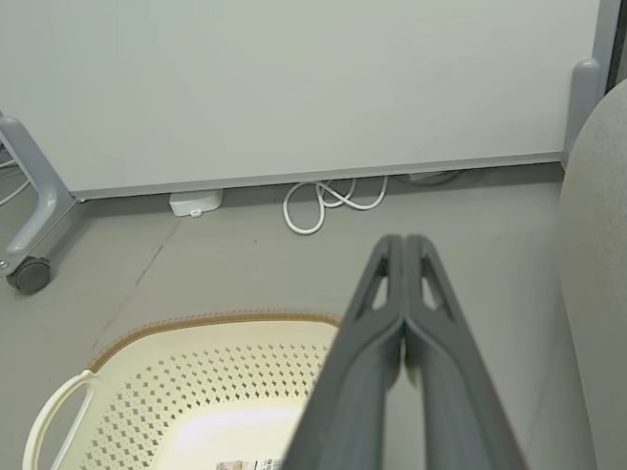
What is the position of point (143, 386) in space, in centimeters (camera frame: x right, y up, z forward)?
(-18.6, -16.9, 56.5)

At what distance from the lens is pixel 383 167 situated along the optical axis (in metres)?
0.807

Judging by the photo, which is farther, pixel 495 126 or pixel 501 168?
pixel 501 168

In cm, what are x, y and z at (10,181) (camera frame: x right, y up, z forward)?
(-71.2, 13.0, 124.4)

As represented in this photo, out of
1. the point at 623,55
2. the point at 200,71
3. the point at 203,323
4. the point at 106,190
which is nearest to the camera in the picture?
the point at 203,323

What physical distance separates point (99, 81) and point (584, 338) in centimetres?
78.2

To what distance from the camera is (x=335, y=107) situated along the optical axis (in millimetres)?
747

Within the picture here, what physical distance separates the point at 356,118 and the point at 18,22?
1.676 feet

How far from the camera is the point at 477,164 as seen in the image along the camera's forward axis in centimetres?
77.0

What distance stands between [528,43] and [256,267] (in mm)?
551

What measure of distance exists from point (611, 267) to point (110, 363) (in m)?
0.491

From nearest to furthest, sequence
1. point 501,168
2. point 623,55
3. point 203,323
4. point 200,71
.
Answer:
1. point 203,323
2. point 623,55
3. point 200,71
4. point 501,168

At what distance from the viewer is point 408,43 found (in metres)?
0.654

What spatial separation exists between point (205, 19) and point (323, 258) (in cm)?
39.6

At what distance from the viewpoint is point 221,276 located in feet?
2.672

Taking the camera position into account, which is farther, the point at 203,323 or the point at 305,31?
the point at 305,31

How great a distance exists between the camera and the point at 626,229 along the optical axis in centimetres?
29.9

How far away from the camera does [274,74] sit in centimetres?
72.9

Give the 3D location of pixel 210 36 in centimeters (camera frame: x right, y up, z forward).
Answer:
(-14.7, 28.9, 70.8)

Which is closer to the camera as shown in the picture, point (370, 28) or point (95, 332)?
point (370, 28)

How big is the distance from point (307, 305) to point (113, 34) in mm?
490

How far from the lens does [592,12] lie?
1.878 feet

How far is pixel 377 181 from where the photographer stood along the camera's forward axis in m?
0.910
